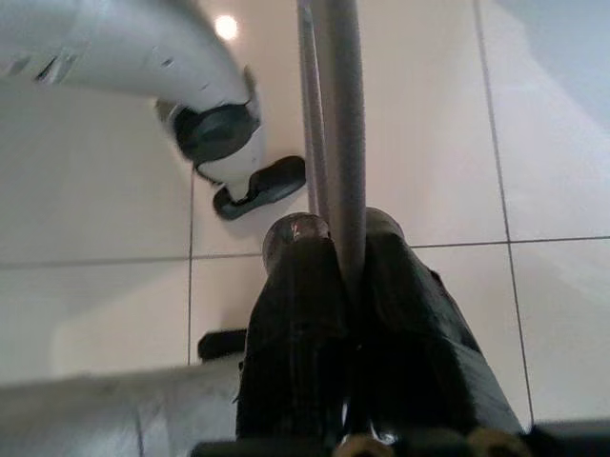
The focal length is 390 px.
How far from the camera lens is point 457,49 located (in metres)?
0.676

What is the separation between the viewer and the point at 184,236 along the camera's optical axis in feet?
2.256

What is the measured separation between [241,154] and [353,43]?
0.374m

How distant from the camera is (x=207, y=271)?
0.676 metres

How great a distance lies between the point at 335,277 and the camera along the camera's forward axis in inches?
2.59

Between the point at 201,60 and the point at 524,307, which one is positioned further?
the point at 524,307

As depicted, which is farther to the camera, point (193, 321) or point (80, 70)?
point (193, 321)

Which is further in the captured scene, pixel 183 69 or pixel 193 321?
pixel 193 321

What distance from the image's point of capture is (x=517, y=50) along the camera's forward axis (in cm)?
65.9

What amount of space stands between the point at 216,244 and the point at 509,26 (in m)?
0.632

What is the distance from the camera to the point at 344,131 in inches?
2.47

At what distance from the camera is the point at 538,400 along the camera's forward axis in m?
0.571

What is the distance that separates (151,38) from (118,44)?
2.0 centimetres

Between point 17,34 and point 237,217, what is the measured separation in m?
0.486

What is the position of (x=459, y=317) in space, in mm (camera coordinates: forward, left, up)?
(66, -26, -16)

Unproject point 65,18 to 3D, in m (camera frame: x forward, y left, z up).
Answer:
(0.197, 0.122, 0.104)

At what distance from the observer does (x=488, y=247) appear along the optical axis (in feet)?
2.031
